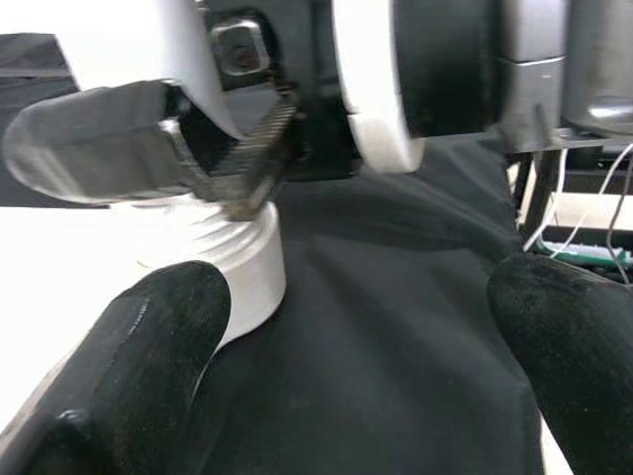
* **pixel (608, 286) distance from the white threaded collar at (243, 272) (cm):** 10
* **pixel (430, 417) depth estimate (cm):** 13
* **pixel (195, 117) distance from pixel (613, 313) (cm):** 7
